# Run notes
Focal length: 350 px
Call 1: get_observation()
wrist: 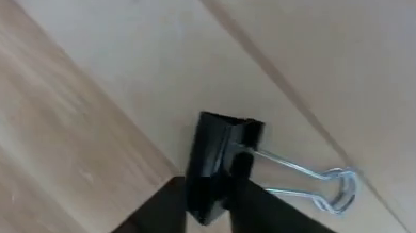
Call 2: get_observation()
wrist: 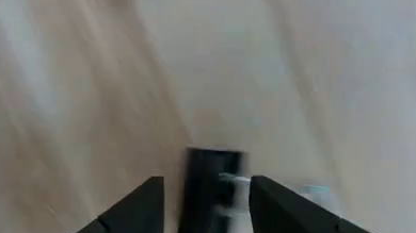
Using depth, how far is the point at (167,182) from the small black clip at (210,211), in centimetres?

distance from the point at (167,182) to the small black clip at (210,211) is roughly 1.9 centimeters

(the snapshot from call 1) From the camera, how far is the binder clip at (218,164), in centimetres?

The camera is separated from the binder clip at (218,164) by 9.9 centimeters.

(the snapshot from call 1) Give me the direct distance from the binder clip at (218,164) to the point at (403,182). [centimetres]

The distance from the binder clip at (218,164) to the point at (403,182) is 6.3 centimeters.

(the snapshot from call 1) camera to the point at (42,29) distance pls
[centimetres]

From the look of it, the point at (42,29) is 11.0 centimeters from the camera.

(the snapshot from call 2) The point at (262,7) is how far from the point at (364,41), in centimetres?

distance from the point at (364,41) to the point at (262,7) is roughly 4.0 centimeters

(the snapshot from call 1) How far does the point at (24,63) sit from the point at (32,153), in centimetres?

Measured in 3D, the distance from the point at (32,153) to the point at (24,63) is 3.2 centimeters.

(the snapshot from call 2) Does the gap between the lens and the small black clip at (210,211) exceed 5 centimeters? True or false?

True.

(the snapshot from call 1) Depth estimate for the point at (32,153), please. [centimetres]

The camera's distance to the point at (32,153) comes out to 11.9 centimeters.

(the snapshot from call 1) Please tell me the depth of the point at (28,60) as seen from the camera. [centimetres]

Looking through the camera, the point at (28,60) is about 11.3 centimeters away.

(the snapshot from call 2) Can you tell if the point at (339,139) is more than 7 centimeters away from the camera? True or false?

True.

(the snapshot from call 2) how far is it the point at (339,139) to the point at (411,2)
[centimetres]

The vector from the point at (339,139) to the point at (411,2) has a length of 5.7 centimeters.

